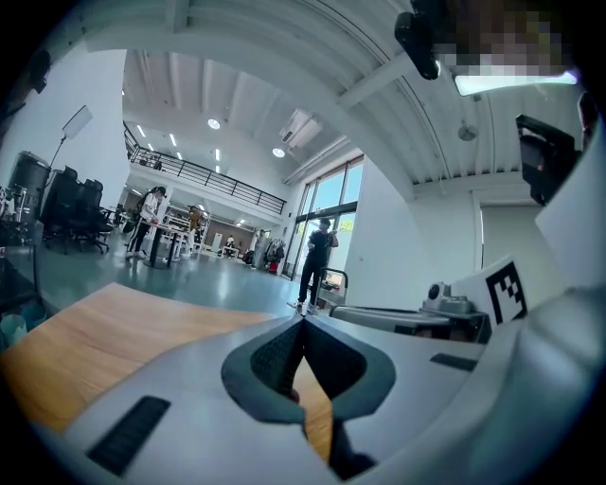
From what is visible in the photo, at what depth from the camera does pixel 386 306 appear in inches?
82.44

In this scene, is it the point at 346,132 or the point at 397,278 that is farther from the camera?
the point at 397,278

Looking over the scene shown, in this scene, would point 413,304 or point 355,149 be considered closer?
point 413,304

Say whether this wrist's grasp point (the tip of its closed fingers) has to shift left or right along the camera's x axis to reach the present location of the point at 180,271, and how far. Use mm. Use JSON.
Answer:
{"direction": "left", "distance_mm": 2612}

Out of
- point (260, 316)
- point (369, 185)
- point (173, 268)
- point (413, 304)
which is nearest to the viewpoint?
point (260, 316)

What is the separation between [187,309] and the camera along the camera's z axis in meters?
0.590

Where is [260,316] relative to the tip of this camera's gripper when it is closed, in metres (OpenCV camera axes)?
(-0.258, 0.392, 0.700)

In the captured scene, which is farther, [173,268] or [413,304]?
[173,268]

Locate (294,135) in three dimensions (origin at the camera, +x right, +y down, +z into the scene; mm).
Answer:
(-246, -4186, 4679)

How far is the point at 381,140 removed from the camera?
147.5cm

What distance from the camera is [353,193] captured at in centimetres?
398.8

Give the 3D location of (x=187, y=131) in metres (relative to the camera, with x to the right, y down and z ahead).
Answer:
(-4.934, -4.965, 4.203)

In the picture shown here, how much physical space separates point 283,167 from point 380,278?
6.874 m

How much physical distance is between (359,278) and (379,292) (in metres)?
0.508

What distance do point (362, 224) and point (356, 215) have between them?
33.4 centimetres

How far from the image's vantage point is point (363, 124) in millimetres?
1290

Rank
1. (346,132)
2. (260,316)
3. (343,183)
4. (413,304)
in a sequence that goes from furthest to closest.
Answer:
1. (343,183)
2. (413,304)
3. (346,132)
4. (260,316)

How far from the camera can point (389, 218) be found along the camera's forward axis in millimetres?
2498

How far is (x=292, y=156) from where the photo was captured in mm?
5965

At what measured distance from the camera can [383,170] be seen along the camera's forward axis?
5.752ft

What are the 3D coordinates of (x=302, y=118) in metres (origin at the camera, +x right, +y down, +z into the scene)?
(0.039, -4.256, 3.878)

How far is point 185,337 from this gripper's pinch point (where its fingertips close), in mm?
627

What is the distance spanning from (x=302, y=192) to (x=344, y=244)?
3667mm

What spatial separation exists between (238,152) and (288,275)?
6024 mm

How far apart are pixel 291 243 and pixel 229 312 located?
556.9 cm

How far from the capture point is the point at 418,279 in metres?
1.796

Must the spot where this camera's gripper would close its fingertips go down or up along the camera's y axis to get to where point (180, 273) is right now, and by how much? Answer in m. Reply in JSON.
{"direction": "down", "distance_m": 0.533}
